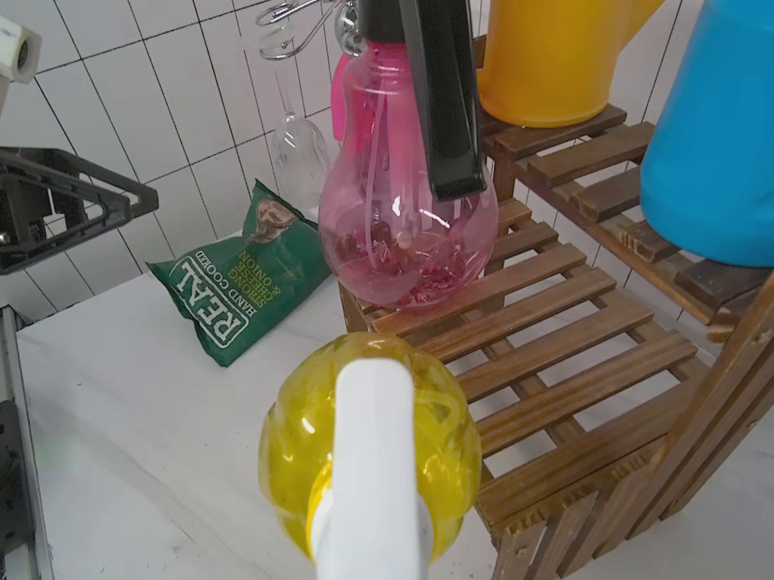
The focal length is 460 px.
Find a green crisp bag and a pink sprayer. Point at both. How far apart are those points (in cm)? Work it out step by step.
Green crisp bag: at (240, 282), depth ~ 62.8 cm
Pink sprayer: at (410, 208), depth ~ 32.2 cm
Offset in the image plane ~ 20.4 cm
Depth offset = 62.8 - 32.2 = 30.6 cm
Total distance = sqrt(offset in the image plane**2 + depth offset**2) = sqrt(20.4**2 + 30.6**2) = 36.8 cm
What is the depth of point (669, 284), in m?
0.242
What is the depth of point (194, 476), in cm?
50.0
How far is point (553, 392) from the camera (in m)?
0.338
